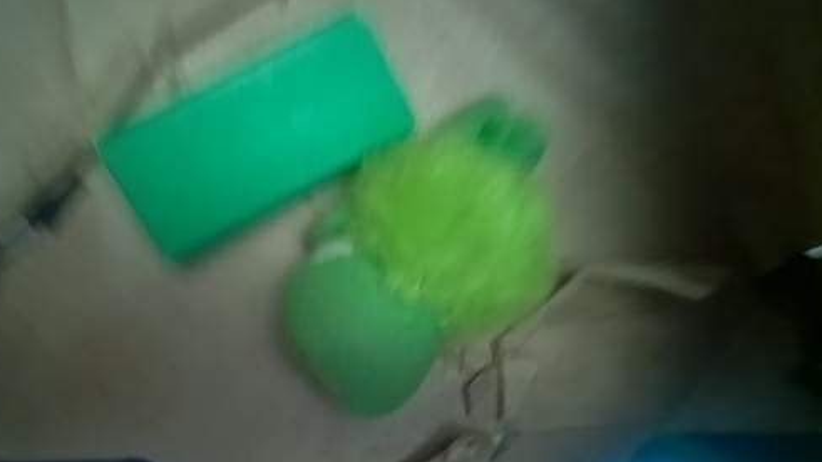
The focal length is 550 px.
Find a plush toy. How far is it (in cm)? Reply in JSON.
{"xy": [431, 255], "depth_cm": 10.3}
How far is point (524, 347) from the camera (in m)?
0.142
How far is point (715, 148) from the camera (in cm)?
13.5
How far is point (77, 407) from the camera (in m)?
0.125
